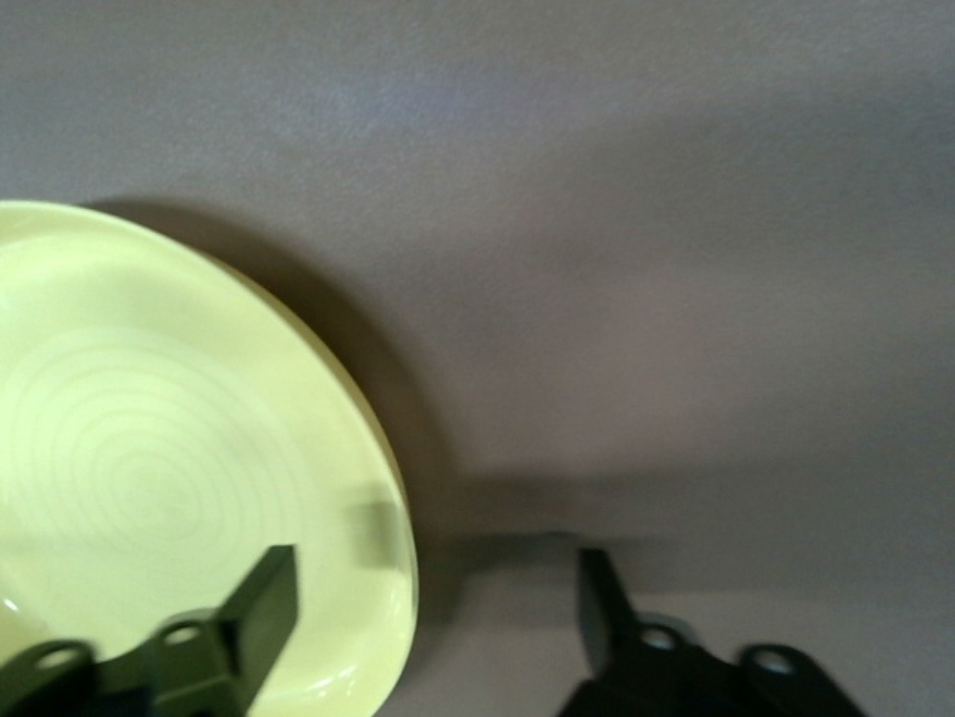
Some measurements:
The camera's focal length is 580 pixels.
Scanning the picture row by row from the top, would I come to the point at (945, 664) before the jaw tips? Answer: no
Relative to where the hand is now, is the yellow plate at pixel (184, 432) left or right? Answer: left
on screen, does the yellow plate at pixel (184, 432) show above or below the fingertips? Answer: above
